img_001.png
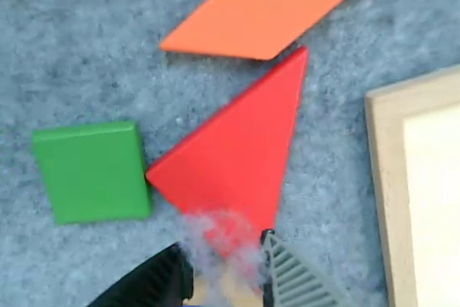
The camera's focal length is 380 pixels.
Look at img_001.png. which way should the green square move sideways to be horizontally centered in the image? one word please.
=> right
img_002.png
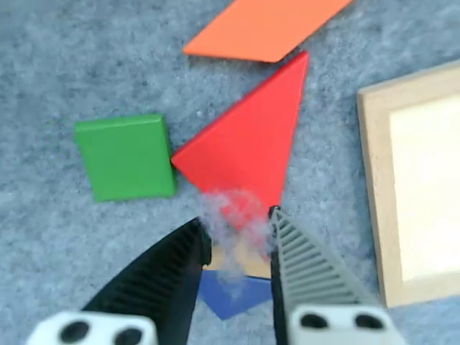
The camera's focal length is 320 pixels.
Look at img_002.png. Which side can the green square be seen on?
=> left
